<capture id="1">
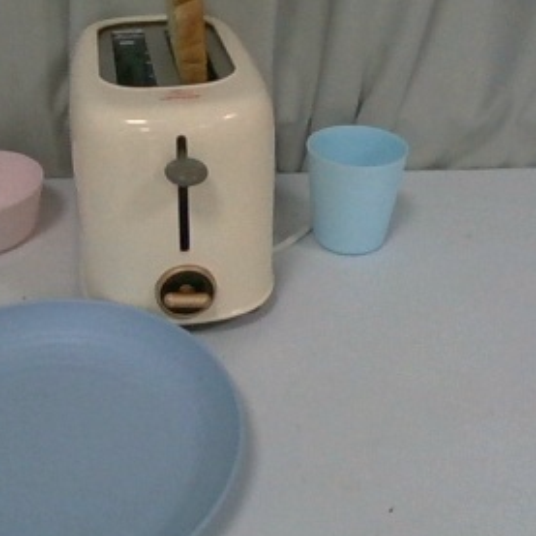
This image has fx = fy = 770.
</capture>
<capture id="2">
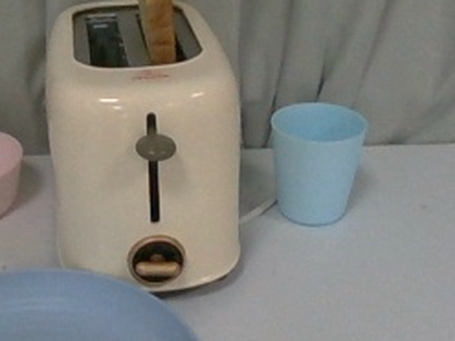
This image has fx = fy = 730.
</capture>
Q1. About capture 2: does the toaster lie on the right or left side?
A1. left

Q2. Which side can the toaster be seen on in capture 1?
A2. left

